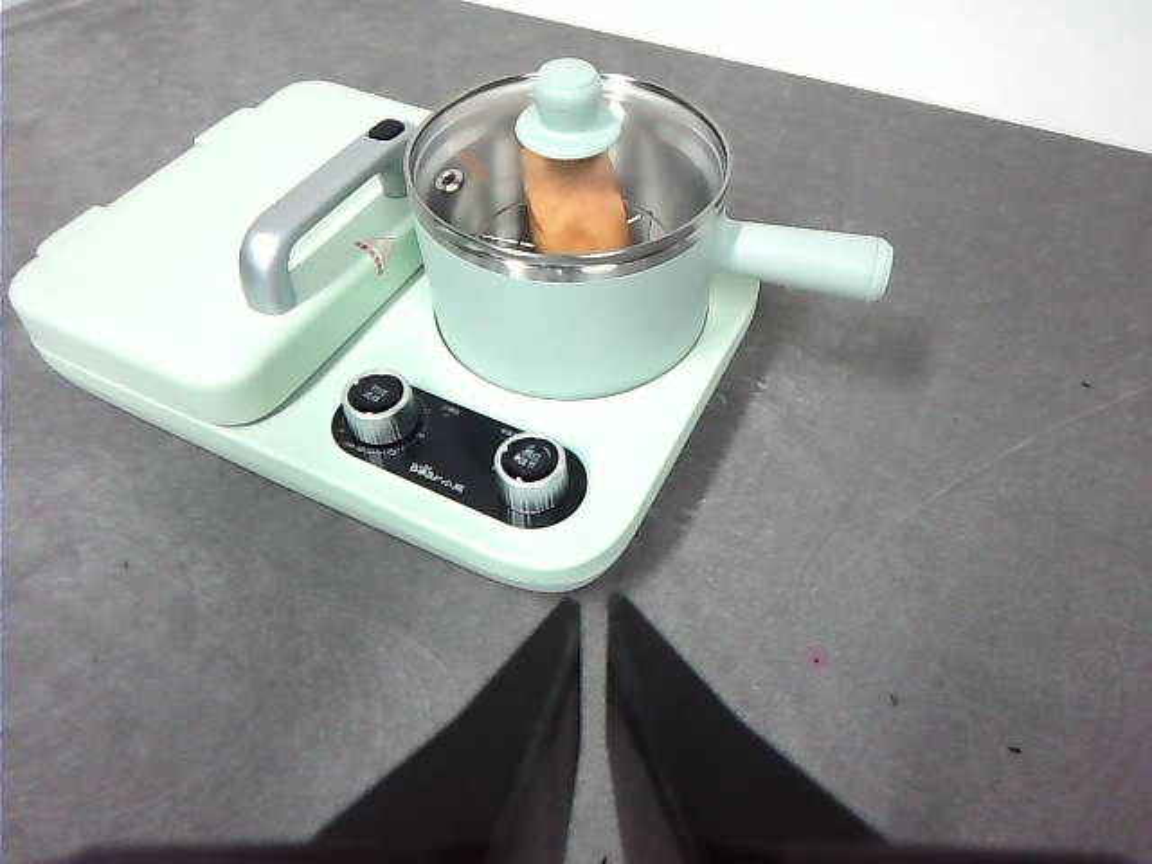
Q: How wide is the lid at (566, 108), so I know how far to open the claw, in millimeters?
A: roughly 99 mm
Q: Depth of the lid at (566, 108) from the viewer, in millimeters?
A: Roughly 359 mm.
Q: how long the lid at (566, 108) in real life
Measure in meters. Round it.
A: I'd guess 0.16 m.
